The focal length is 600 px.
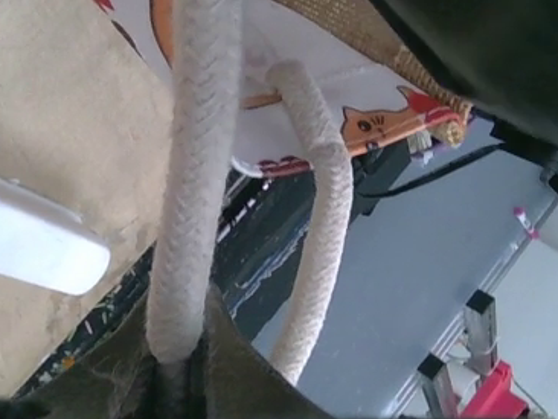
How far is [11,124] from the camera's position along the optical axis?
0.772 ft

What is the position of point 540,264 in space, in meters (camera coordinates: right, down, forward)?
(1.108, 0.233, 2.649)

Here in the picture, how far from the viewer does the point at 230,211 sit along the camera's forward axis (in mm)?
372

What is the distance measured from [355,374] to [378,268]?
0.151 m

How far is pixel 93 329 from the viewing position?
0.331 metres

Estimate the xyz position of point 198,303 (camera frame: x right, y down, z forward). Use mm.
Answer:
(-13, 15, 93)

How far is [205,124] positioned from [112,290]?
26.7 cm

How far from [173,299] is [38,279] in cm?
16.7

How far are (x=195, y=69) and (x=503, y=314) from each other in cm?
274.7

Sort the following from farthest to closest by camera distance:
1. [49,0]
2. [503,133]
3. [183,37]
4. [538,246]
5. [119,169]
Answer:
[538,246]
[503,133]
[119,169]
[49,0]
[183,37]

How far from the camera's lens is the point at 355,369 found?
0.650 metres

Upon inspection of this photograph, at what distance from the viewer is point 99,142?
10.74 inches

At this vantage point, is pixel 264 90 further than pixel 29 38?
No

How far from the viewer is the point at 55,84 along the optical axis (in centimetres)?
24.2

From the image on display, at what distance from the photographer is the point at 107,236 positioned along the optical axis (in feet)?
1.001

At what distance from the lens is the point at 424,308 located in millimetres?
723

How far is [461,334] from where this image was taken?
0.906m

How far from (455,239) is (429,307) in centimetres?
9.7

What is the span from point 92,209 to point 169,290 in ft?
0.700

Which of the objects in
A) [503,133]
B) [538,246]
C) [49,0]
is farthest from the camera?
[538,246]

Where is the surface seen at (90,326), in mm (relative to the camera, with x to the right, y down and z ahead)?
(-106, 66, 327)

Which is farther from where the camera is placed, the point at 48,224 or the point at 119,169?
the point at 119,169

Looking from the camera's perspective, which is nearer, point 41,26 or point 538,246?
point 41,26
